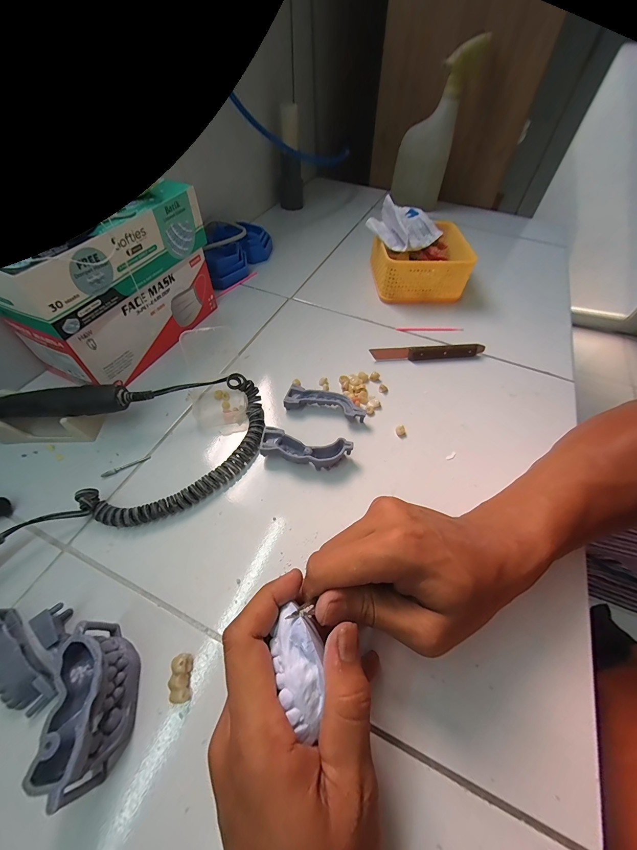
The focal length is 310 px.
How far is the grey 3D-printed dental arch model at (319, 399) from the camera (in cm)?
34.2
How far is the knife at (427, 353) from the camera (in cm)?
40.8
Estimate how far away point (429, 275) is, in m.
0.455
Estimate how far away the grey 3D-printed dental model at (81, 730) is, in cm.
19.0
